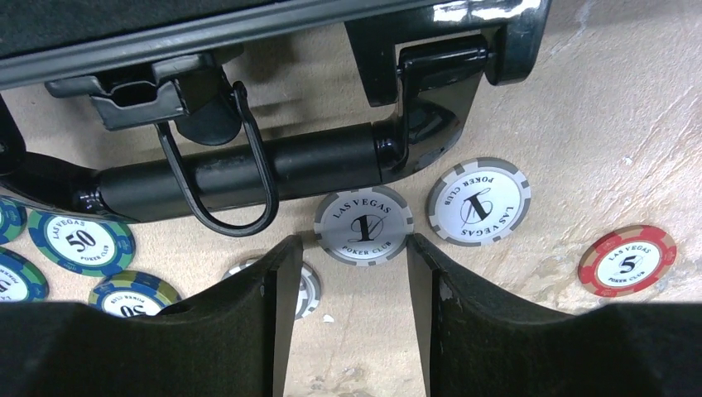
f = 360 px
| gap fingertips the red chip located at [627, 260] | 12.1 centimetres |
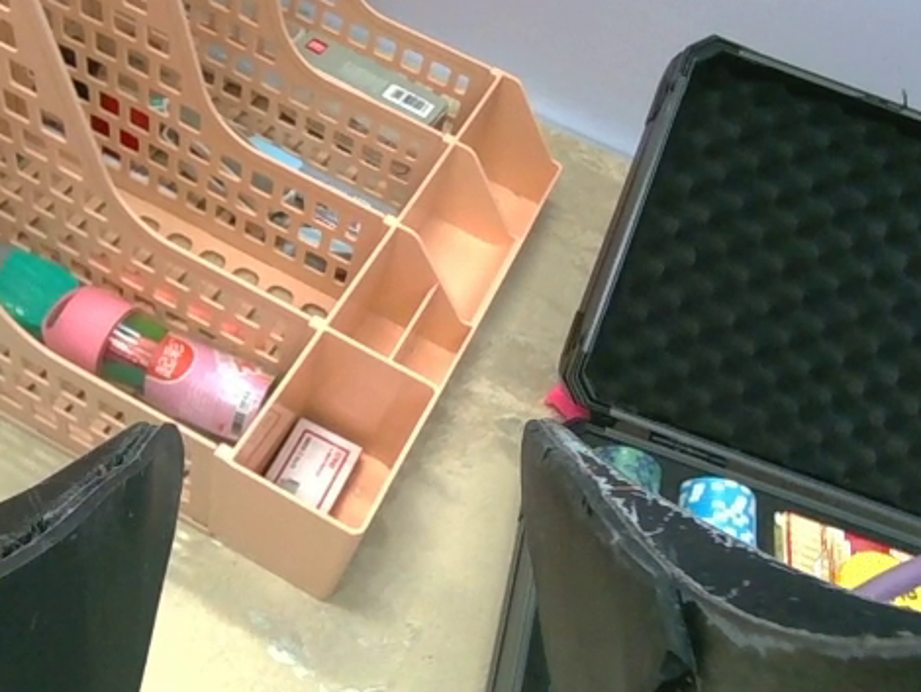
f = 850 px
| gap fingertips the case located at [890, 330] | 42.1 centimetres |
